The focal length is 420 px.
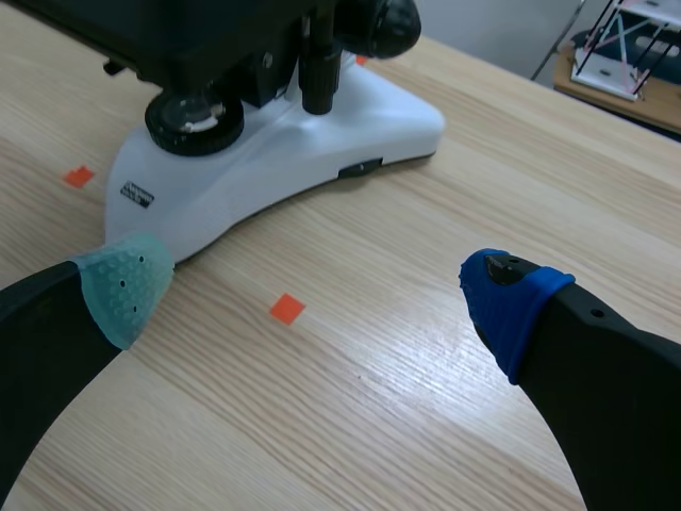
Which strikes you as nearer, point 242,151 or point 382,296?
point 242,151

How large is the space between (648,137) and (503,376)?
1.136 ft

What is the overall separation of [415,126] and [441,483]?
0.901ft

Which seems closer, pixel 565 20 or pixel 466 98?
pixel 466 98

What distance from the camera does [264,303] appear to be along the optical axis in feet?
1.004

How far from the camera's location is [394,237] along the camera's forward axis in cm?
35.0

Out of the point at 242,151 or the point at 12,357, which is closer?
the point at 12,357

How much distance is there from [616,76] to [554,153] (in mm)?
799

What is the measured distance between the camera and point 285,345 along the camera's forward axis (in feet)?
0.956

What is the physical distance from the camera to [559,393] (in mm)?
87

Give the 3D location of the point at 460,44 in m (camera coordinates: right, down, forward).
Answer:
(0.355, -0.657, 1.298)

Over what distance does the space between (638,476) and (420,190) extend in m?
0.327

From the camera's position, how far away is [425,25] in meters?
1.219

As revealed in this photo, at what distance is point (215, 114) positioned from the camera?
27.8 cm

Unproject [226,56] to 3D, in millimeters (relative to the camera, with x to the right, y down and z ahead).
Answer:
(-50, -82, 172)

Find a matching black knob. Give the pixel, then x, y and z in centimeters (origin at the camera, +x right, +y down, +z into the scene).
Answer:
(382,27), at (2.3, -14.9, 27.1)

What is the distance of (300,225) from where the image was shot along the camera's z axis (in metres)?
0.346

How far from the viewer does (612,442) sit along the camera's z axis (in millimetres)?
74
